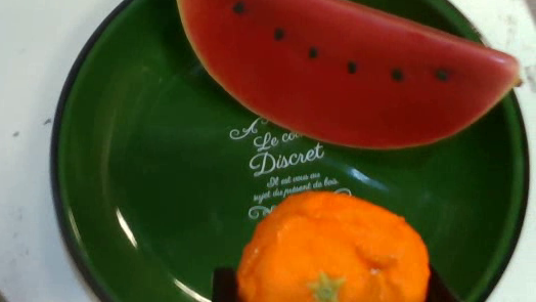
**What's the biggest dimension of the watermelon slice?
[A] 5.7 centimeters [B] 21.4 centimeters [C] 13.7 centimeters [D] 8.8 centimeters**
C

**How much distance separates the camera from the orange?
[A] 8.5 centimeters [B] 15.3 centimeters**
B

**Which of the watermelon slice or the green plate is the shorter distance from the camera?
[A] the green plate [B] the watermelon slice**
B

